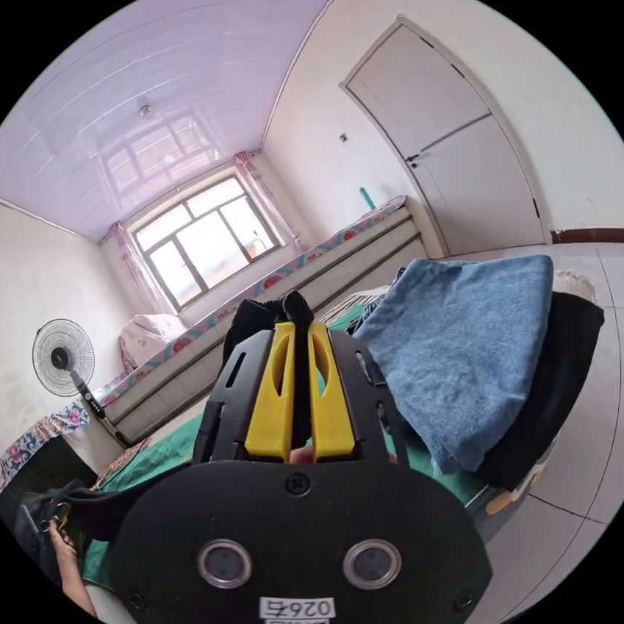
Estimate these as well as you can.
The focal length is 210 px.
Input: Measure pixel 295,173 to pixel 145,331, straight line. (Unit: centimeters) Leave out the unit.
Output: 369
Input: I'd like the distance from the camera to pixel 464,240. (Unit: centimeters) Leave out the unit.
Output: 201
Input: Work out how far pixel 414,317 is from pixel 345,183. (Unit: centimeters) Leave out the unit.
Output: 314
Input: If I'm looking through this camera, how far away is pixel 295,173, in centimeters? Leave out the unit.
Output: 349
Input: What's the spatial distance between pixel 463,278 and pixel 325,259, in centimeters? Leave out the unit.
Output: 158
Input: State how much farther from the camera pixel 345,183 is than pixel 325,259. (Unit: centimeters) Leave out the unit.
Output: 94
